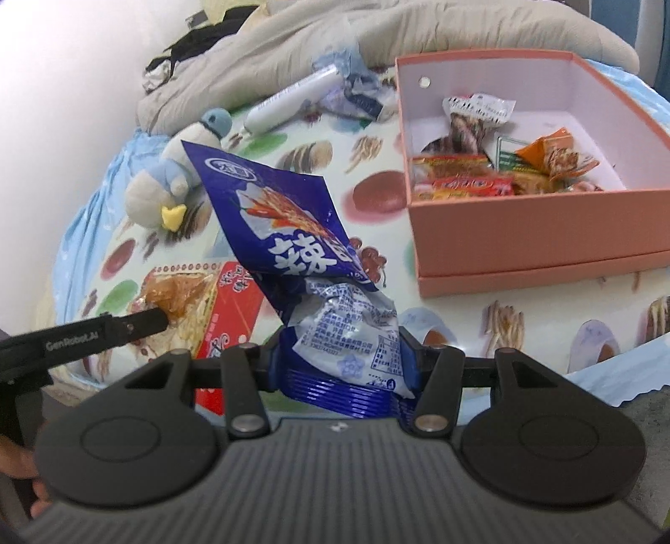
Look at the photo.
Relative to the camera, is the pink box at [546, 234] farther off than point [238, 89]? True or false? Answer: false
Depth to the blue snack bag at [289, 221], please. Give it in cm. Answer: approx. 12.0 centimetres
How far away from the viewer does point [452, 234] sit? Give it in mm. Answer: approx. 219 millimetres
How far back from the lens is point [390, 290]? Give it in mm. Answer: approx. 313 millimetres
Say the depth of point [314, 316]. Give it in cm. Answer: approx. 11.5 centimetres
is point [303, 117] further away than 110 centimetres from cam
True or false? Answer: false
